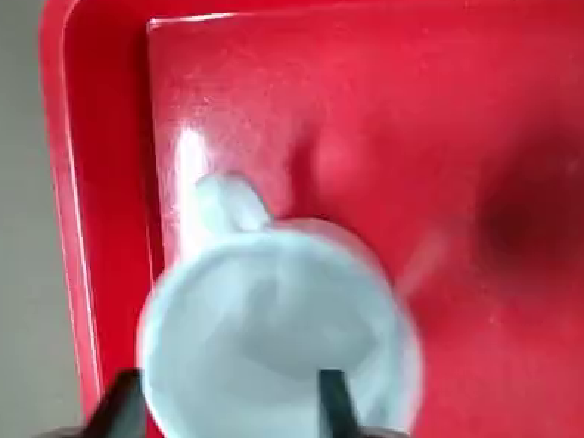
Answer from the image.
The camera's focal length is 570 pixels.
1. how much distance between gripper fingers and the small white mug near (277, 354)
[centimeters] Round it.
~5 cm.
